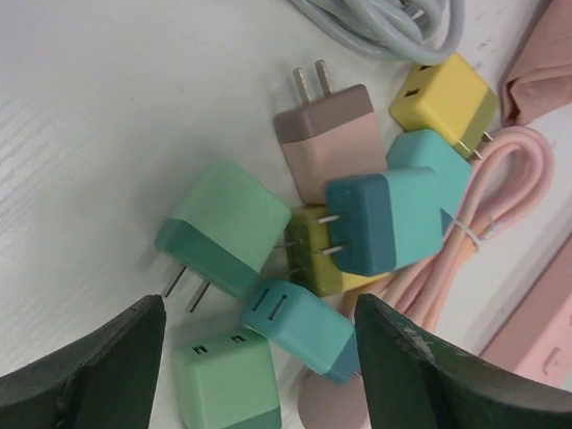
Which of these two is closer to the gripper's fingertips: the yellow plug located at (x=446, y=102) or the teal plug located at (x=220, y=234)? the teal plug
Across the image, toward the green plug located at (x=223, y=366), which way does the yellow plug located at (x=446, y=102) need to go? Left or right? left
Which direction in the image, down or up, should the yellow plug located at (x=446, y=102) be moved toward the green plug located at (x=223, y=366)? down
